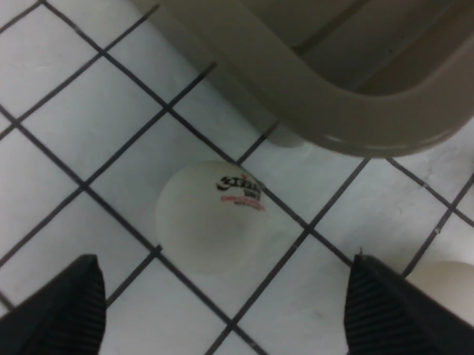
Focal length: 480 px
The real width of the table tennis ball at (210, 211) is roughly 3.9 cm.
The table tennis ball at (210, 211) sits 16.2 cm from the camera.
